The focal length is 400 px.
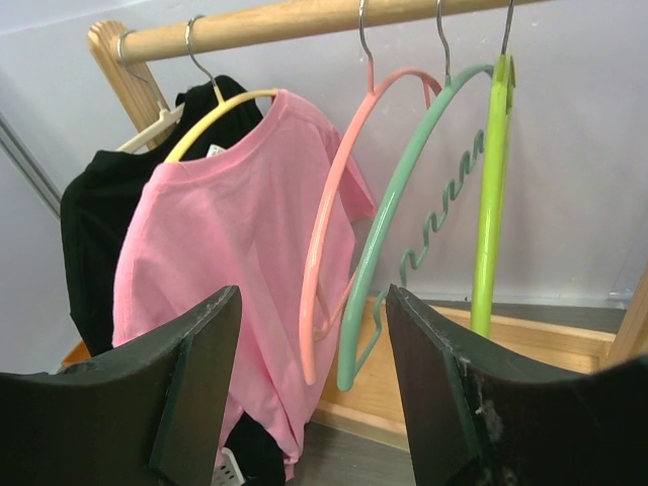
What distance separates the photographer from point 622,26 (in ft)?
1.49

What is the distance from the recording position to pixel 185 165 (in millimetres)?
356

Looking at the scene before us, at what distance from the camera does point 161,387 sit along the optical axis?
0.250ft

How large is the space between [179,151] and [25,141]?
0.70 metres

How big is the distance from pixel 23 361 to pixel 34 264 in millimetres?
210

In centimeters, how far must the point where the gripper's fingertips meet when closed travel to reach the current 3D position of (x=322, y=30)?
24.8

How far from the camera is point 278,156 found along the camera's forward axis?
1.586 feet

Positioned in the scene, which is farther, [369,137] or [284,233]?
[369,137]

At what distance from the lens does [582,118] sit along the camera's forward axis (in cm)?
52.8

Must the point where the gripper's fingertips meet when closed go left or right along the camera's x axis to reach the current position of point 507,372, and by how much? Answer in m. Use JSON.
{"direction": "right", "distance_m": 0.035}

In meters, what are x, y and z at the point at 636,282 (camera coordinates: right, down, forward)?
(0.545, 0.061, 0.675)

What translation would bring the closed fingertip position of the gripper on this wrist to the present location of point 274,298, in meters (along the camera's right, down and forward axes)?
(-0.052, 0.045, 0.347)

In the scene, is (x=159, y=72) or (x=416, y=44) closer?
(x=416, y=44)

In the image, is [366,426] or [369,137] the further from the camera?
[369,137]

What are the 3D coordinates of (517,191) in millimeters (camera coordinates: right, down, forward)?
(313, -87, 622)

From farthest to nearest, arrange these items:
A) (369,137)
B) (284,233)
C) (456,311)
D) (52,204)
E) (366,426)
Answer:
(52,204) > (456,311) > (369,137) > (366,426) > (284,233)

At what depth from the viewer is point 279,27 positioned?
318 mm

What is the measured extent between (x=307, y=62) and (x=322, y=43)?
0.118ft

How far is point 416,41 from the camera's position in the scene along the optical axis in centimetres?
52.0

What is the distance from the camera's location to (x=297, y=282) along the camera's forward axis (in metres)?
0.55

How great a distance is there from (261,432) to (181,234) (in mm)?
274

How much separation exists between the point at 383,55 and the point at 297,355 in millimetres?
422

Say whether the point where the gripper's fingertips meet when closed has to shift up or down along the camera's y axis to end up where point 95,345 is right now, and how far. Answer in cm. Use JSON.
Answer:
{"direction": "down", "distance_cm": 7.4}

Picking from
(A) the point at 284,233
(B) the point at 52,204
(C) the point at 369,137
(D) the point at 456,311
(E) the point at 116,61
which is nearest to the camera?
(E) the point at 116,61

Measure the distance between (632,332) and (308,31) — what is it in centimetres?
42.6

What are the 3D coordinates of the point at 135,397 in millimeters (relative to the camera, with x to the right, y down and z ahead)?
(-31, 25, 66)

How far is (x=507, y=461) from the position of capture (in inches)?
2.40
